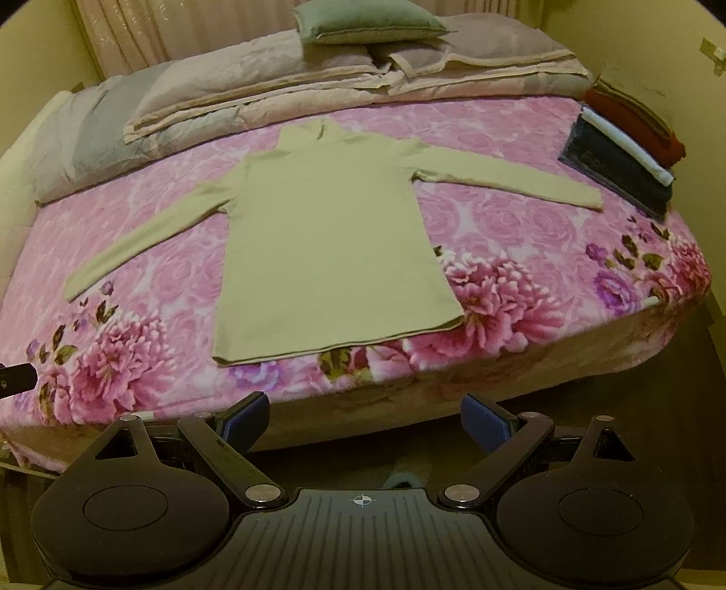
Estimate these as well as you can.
Between the point at (387, 313) and the point at (385, 147), the one more in the foreground is the point at (387, 313).
The distance from the camera to the point at (162, 330) is 0.52 m.
Looking through the camera, the point at (460, 98) is about 0.83 m away.
The depth of the point at (268, 190) is 0.66 m.
The range from the camera to the point at (418, 188) is 0.64 m.
Judging by eye, the point at (382, 215) is 0.60 m from the camera.
